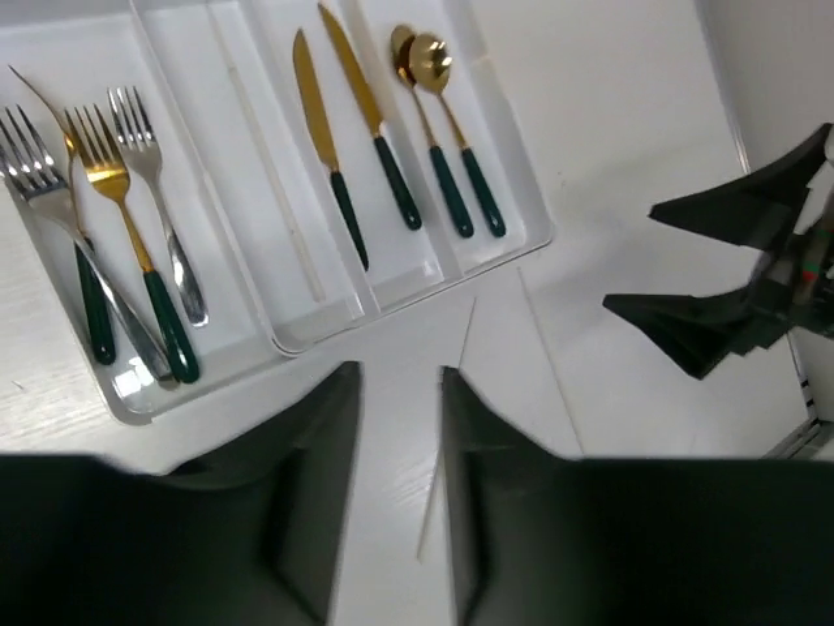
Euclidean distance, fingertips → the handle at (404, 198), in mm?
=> 294 mm
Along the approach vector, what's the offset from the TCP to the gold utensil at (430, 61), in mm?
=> 359 mm
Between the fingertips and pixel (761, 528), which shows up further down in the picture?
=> pixel (761, 528)
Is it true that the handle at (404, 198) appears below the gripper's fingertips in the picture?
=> no
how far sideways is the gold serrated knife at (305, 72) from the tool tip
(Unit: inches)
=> 3.3 in to the left
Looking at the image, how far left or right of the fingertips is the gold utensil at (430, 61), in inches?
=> 0.6 in to the right
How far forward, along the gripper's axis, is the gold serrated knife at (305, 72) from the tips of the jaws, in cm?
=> 31.8 cm
